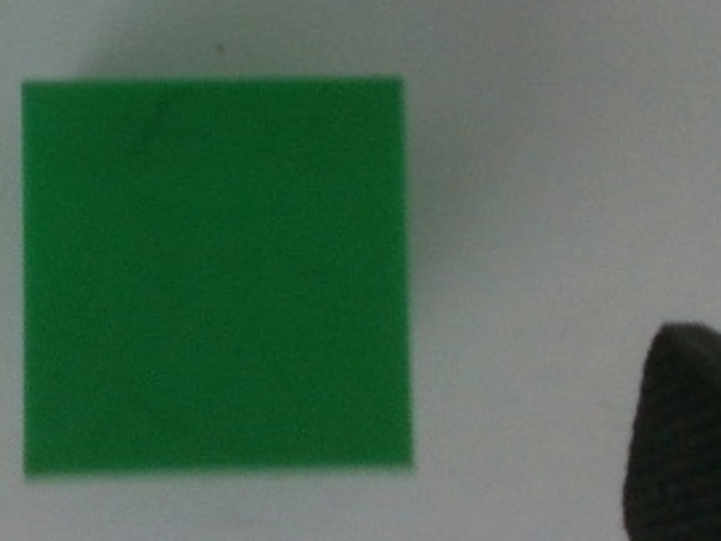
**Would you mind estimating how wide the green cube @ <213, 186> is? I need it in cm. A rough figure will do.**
5 cm

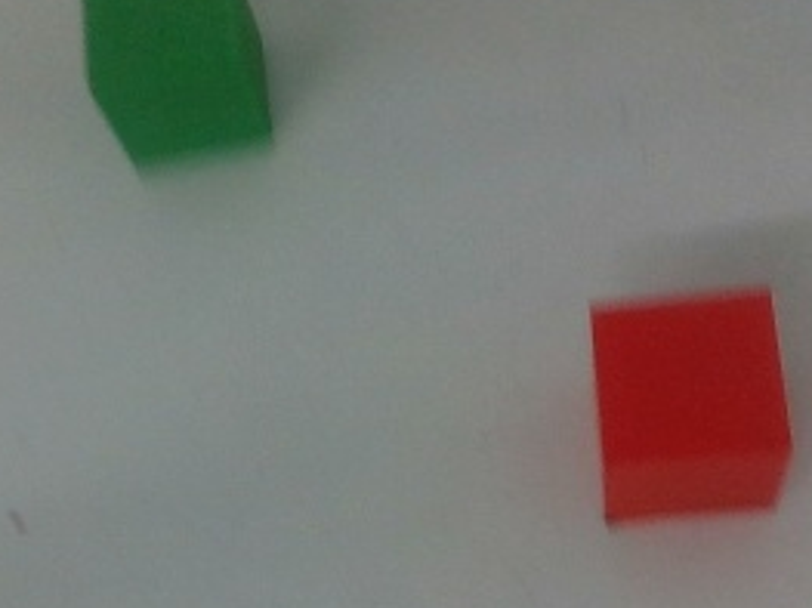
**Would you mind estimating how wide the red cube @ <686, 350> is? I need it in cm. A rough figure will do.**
5 cm

